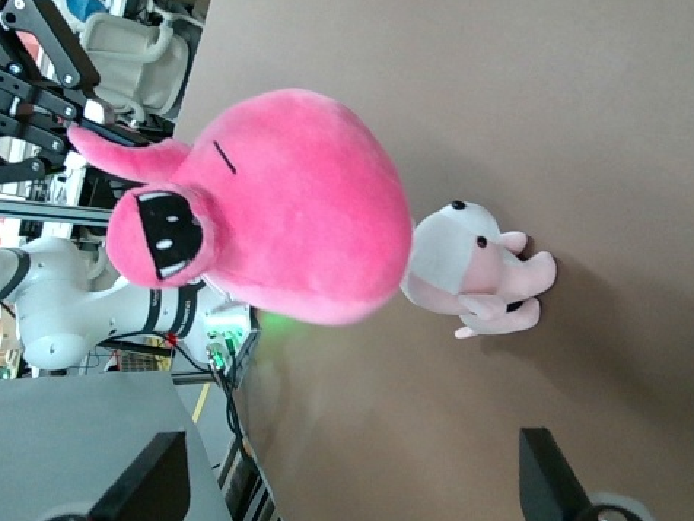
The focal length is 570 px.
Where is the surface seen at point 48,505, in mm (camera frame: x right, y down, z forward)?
(-744, 613, 1497)

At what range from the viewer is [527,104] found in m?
0.640

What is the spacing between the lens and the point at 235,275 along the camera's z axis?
0.740 feet

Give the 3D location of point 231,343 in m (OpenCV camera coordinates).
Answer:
(-0.222, 0.159, 1.119)

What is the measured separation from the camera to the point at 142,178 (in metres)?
0.259

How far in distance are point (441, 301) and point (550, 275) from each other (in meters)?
0.137

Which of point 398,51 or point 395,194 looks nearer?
point 395,194

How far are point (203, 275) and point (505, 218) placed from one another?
0.498m

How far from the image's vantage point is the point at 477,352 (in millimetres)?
681

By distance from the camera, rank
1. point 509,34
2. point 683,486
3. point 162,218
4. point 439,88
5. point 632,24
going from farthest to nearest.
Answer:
point 439,88, point 509,34, point 632,24, point 683,486, point 162,218

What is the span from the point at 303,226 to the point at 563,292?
0.451 metres

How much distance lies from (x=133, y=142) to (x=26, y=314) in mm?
720

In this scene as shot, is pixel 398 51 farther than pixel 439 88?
Yes

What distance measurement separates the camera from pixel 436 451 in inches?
28.58

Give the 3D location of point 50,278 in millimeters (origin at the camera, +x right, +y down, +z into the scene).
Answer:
(-456, 26, 905)

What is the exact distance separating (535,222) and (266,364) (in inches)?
25.49

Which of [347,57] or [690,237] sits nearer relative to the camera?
[690,237]

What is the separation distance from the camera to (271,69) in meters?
1.166

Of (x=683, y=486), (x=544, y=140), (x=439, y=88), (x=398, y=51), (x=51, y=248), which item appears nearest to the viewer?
(x=683, y=486)

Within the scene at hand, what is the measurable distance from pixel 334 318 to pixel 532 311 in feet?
1.400

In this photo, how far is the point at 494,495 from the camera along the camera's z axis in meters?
0.647

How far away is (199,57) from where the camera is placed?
1.514m

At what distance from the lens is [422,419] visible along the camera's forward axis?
74.9cm
